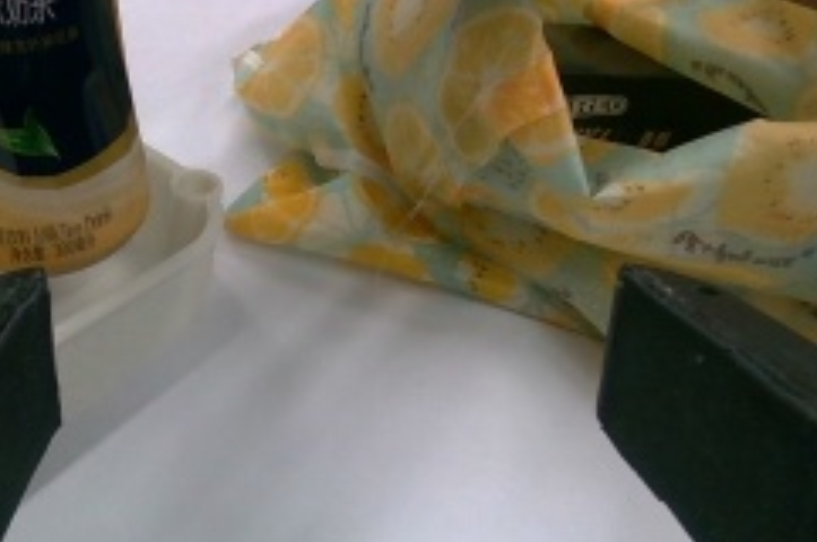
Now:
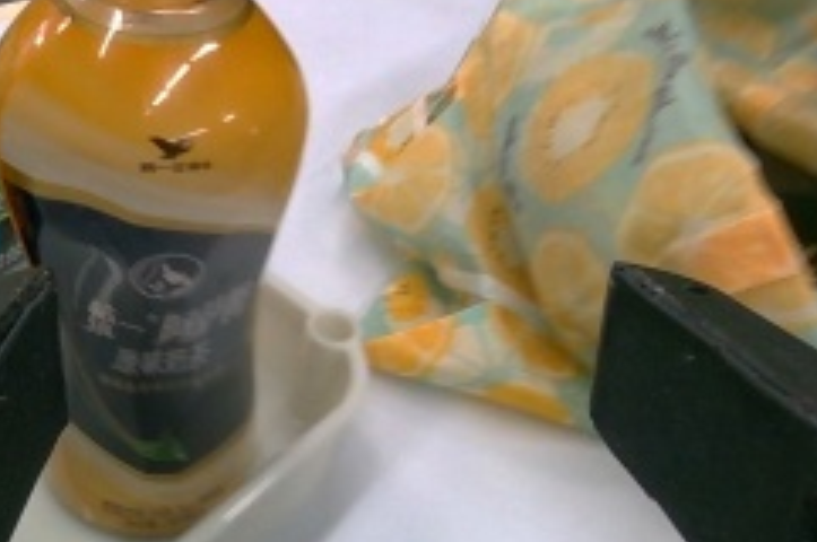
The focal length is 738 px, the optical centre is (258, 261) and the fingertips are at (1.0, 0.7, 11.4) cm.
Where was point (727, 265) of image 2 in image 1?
[509, 106]
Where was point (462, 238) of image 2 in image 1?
[329, 117]
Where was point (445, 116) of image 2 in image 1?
[317, 8]
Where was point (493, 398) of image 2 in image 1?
[355, 259]
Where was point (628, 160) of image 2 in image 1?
[447, 27]
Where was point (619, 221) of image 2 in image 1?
[438, 84]
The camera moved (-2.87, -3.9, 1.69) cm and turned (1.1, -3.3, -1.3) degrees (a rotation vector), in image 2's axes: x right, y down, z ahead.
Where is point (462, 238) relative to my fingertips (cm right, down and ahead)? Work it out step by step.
In image 1: (329, 117)
Lens distortion: small
Without the rotation = (329, 117) rotated by (-1.1, 3.3, 1.3) degrees = (375, 133)
Disparity in y = 133 - 238 = -105 px
Pixels from centre = 133 - 261 = -128 px
Depth = (focal length · move down - pixels from centre · move ahead) / disparity = (738 · (-3.9) - (-128) · 1.69) / (-105) = (-2878.2 - (-216.32)) / (-105) = -2661.88 / (-105) = 25.4 cm
Right of the camera = (x - centre x) · depth / focal length = (462 - 258) · 25.4 / 738 = 7.0 cm
Down from the camera = (y - centre y) · depth / focal length = (238 - 261) · 25.4 / 738 = -0.8 cm
From the fingertips = (right, down, depth) - fingertips = (7.0, -0.8, 25.4) - (1.0, 0.7, 11.4) = (6.0, -1.5, 14.0) cm
Would closing now pinch that exact spot? no
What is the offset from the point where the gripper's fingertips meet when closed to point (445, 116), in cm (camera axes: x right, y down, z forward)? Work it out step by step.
In image 1: (317, 8)
Lens distortion: small
Without the rotation = (317, 8) rotated by (-1.1, 3.3, 1.3) degrees = (365, 24)
Disparity in y = 24 - 116 = -92 px
Pixels from centre = 24 - 261 = -237 px
Depth = (focal length · move down - pixels from centre · move ahead) / disparity = (738 · (-3.9) - (-237) · 1.69) / (-92) = (-2878.2 - (-400.53)) / (-92) = -2477.67 / (-92) = 26.9 cm
Right of the camera = (x - centre x) · depth / focal length = (445 - 258) · 26.9 / 738 = 6.8 cm
Down from the camera = (y - centre y) · depth / focal length = (116 - 261) · 26.9 / 738 = -5.3 cm
From the fingertips = (right, down, depth) - fingertips = (6.8, -5.3, 26.9) - (1.0, 0.7, 11.4) = (5.8, -6.0, 15.5) cm
Would closing now pinch that exact spot? no
